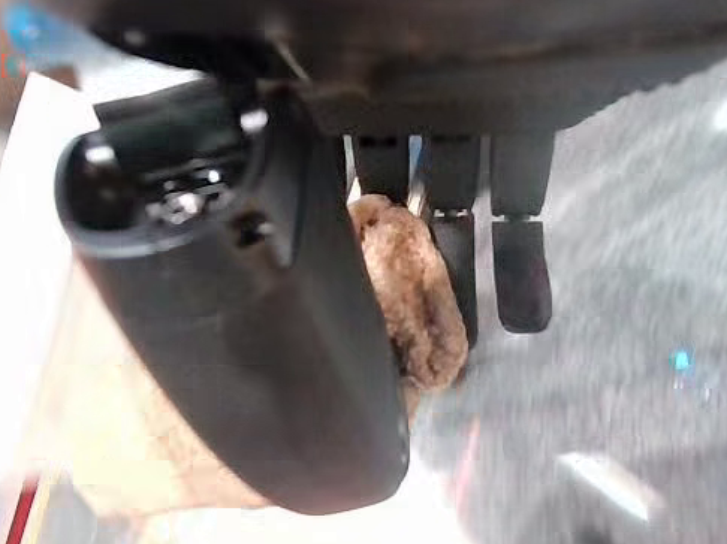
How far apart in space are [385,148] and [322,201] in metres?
0.054

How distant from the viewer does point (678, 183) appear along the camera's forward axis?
0.423 m

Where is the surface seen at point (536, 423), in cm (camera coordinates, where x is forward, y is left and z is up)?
(47.9, -18.8, -16.5)

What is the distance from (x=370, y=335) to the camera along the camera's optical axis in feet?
0.269

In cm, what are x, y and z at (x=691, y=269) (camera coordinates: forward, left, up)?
(40.0, -31.1, 0.2)

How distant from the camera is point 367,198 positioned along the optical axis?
4.60 inches

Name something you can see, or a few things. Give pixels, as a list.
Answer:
- cloth (412, 298)

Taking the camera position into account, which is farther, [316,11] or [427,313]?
[427,313]

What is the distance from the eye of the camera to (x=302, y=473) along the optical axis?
0.289 ft

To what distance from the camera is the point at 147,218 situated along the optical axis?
6.6cm

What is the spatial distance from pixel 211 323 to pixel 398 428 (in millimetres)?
48

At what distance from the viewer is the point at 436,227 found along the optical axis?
0.434 ft

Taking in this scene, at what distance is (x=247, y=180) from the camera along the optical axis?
0.188ft

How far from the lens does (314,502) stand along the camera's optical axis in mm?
95

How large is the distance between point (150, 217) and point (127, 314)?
0.014 metres

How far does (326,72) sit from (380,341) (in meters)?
0.049

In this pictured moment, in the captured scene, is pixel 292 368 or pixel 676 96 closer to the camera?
pixel 292 368

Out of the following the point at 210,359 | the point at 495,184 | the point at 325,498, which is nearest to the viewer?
the point at 210,359
